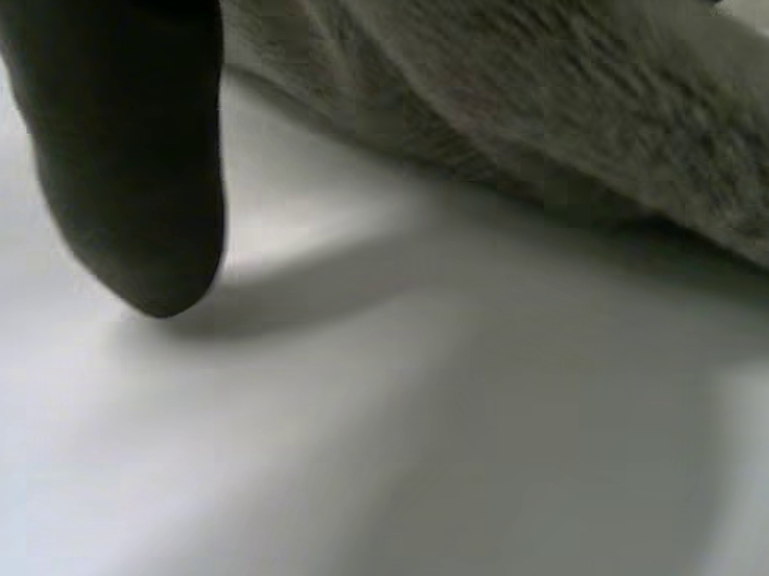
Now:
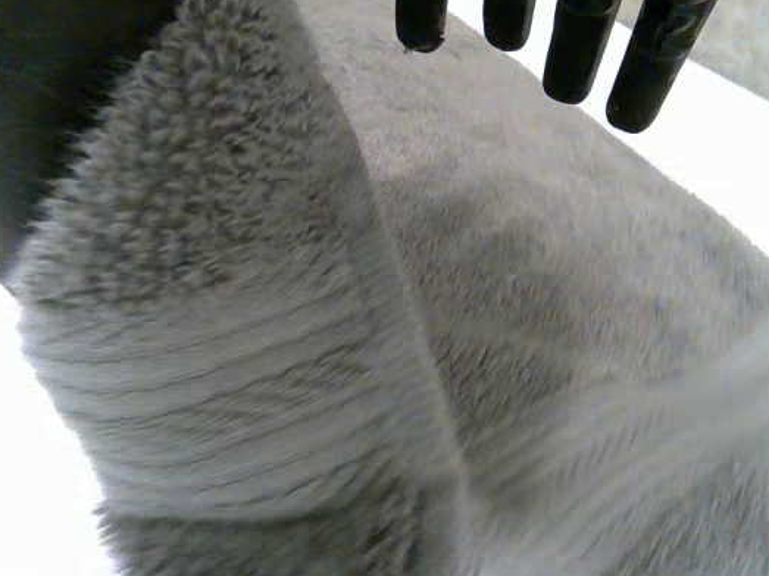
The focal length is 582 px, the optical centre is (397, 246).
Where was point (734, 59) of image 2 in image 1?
out of view
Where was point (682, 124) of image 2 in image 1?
out of view
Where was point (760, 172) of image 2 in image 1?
out of view
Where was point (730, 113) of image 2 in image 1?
out of view
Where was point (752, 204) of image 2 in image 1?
out of view
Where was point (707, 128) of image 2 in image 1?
out of view
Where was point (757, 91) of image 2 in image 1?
out of view
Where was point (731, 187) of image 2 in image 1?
out of view
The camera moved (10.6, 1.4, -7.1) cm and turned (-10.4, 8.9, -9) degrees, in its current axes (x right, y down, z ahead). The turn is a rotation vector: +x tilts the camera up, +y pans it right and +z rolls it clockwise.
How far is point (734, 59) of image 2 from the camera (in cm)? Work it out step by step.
In image 1: out of view, so can't triangulate
Depth by eye: about 55.4 cm
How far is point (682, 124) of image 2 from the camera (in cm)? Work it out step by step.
In image 1: out of view, so can't triangulate
Depth by eye: about 40.7 cm
